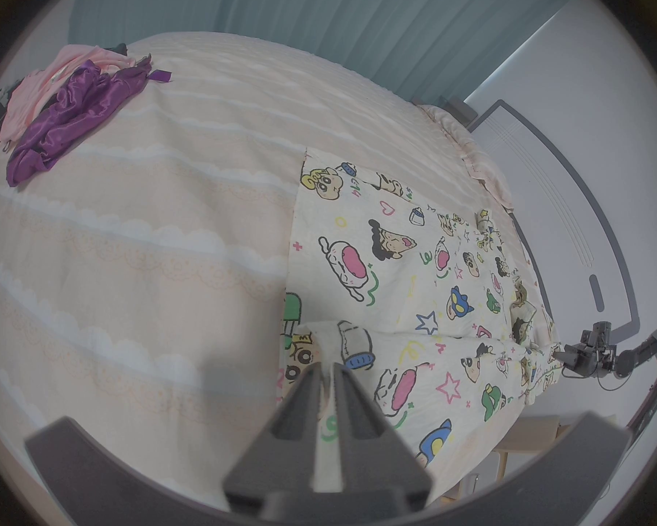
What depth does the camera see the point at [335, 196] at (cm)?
18.1
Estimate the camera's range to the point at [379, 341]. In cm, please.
11.0
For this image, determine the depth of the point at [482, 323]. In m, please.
0.210
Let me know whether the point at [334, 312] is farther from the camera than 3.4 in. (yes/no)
Yes
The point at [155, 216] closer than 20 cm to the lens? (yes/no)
Yes
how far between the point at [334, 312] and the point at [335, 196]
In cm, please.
11.3
